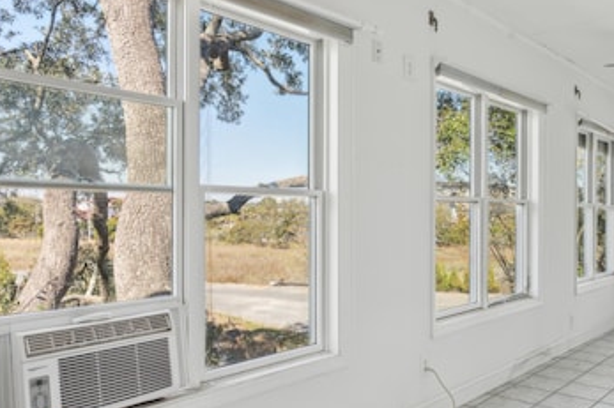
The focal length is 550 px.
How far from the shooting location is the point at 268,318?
8.79 ft

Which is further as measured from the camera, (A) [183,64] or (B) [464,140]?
(B) [464,140]

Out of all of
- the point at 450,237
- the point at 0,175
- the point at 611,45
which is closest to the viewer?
the point at 0,175

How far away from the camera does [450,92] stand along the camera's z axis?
3749 mm

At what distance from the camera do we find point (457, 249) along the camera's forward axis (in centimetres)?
372

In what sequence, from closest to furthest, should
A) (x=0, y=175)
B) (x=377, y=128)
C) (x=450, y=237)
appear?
(x=0, y=175) → (x=377, y=128) → (x=450, y=237)

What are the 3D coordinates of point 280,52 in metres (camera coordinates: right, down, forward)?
(-0.11, -0.73, 2.75)

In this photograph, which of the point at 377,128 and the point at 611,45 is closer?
the point at 377,128

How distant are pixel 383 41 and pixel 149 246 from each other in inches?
65.9

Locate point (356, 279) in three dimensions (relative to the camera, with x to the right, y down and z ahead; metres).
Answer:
(0.27, 0.40, 2.90)

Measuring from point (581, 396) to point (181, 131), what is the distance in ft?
10.5

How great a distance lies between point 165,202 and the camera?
2.31m

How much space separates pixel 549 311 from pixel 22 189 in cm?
399

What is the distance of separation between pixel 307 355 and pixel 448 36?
86.3 inches

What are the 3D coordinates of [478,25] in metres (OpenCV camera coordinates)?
(1.21, -1.26, 3.77)

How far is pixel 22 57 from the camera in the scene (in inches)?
79.5

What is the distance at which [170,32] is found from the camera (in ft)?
7.72

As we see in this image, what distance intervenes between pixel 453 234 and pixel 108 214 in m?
2.29

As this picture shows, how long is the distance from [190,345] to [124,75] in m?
1.07

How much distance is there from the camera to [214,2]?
2446mm

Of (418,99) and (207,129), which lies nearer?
(207,129)

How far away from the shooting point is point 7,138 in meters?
1.98

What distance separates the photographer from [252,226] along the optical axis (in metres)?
2.62
